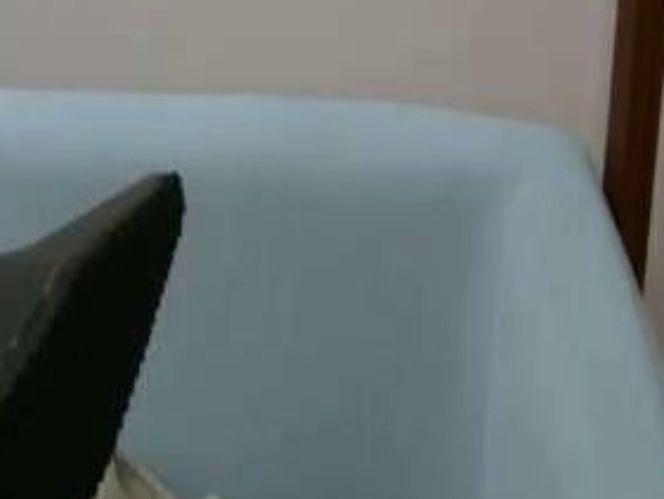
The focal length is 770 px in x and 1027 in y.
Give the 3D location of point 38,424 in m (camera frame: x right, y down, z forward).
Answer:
(-0.031, 0.014, 0.088)

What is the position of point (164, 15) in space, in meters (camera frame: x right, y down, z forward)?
(-0.087, -0.092, 0.411)

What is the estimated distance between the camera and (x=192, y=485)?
1.110ft

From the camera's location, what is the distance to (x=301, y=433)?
1.075 ft

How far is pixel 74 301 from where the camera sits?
95 millimetres

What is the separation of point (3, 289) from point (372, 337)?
228 millimetres

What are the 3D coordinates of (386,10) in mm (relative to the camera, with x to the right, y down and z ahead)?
(30, -95, 402)

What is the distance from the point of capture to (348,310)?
31.5 cm

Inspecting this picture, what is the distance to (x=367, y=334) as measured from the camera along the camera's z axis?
31.6cm

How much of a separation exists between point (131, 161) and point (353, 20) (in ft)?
0.447

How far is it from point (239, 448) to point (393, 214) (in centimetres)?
9.8

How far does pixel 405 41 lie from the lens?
15.92 inches

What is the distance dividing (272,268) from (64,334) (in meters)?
0.222

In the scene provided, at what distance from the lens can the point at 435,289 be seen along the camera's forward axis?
1.025ft

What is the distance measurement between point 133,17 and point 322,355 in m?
0.185

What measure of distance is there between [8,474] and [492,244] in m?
0.249

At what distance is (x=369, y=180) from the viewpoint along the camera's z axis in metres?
0.317

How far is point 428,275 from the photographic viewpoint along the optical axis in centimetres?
31.2
